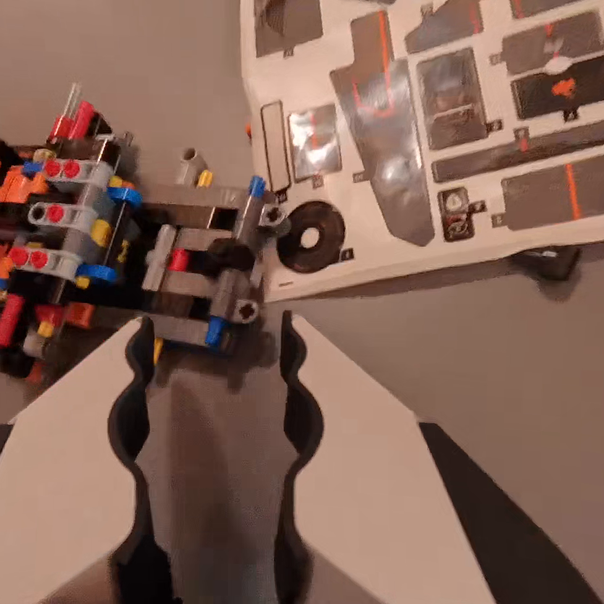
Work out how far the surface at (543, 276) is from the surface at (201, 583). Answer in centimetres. 13.1
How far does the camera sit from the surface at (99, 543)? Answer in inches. 2.4
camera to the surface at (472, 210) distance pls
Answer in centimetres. 15.6
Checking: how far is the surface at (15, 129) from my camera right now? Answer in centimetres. 22.2
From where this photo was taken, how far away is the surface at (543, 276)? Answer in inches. 5.9
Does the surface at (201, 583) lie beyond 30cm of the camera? No
